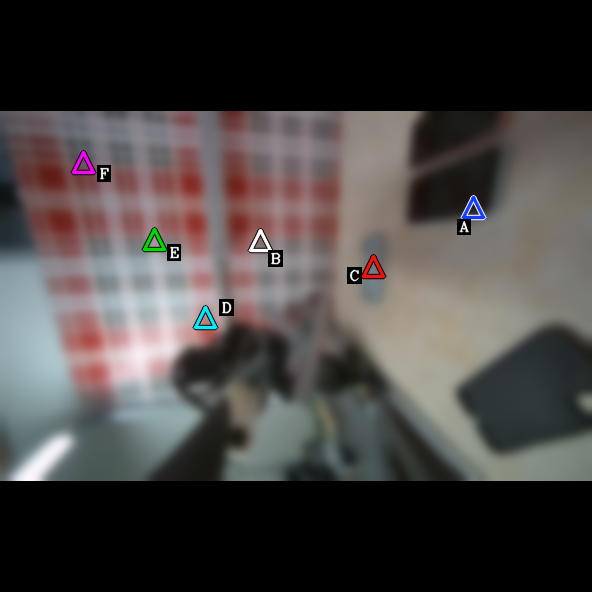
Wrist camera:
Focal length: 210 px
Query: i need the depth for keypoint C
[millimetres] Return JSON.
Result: {"estimate_mm": 492}
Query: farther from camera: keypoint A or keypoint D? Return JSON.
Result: {"estimate": "keypoint D"}
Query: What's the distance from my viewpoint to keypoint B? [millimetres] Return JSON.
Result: {"estimate_mm": 746}
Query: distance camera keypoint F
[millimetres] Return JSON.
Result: {"estimate_mm": 601}
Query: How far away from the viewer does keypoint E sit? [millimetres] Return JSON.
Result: {"estimate_mm": 678}
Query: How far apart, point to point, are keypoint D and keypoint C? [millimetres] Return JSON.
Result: {"estimate_mm": 607}
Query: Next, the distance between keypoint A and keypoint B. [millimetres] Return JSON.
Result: {"estimate_mm": 611}
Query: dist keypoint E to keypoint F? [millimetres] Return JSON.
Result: {"estimate_mm": 256}
